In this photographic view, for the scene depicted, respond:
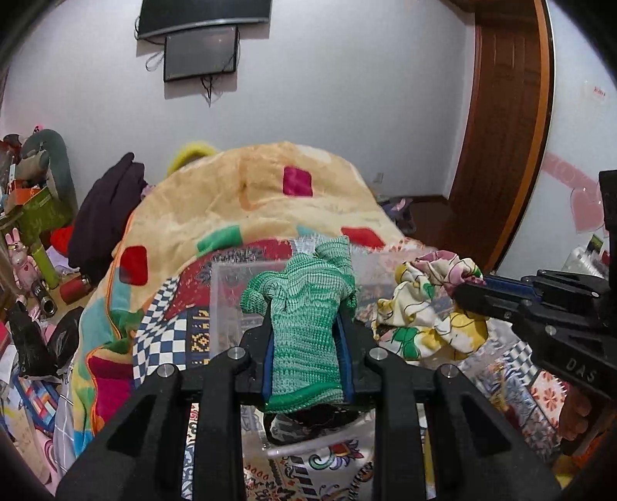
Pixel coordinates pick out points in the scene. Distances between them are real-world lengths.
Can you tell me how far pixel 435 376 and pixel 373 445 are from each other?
0.462ft

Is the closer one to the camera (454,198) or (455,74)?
(455,74)

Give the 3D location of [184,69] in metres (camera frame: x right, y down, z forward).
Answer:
(-0.639, -0.918, 0.827)

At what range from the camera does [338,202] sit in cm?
62.8

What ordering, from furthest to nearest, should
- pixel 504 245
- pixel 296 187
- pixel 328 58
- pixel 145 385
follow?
pixel 328 58, pixel 504 245, pixel 296 187, pixel 145 385

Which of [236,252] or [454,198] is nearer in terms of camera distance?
[236,252]

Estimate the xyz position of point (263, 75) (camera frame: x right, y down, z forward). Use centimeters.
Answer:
(-25.7, -97.6, 105.8)

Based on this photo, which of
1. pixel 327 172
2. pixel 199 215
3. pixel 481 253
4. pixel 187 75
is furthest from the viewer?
pixel 481 253

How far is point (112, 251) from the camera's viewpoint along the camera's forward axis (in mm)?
480

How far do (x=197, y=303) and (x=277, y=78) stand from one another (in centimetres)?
133.5

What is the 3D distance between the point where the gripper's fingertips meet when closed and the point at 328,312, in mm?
33

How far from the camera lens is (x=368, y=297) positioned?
30.0 cm

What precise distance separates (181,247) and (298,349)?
0.469m

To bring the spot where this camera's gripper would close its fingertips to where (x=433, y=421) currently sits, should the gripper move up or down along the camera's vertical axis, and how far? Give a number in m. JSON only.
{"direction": "down", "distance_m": 0.021}

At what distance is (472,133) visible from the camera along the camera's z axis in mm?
1533

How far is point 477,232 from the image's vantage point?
1.704m

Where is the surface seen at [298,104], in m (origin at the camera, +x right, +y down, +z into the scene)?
(-0.060, -0.864, 1.232)

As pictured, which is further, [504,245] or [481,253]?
[481,253]

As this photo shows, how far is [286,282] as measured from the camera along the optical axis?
11.3 centimetres

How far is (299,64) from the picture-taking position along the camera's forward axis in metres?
1.073

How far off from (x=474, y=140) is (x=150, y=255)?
2314mm

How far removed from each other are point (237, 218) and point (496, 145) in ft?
6.601

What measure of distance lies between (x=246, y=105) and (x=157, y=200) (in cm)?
91.1

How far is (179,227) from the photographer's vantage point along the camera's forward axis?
0.503m

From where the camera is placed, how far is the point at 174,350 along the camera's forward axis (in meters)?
0.196

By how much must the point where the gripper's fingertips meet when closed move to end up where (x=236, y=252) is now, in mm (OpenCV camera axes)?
(-116, -29, 241)

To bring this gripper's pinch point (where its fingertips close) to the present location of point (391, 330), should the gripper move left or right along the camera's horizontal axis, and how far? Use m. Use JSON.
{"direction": "right", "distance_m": 0.057}
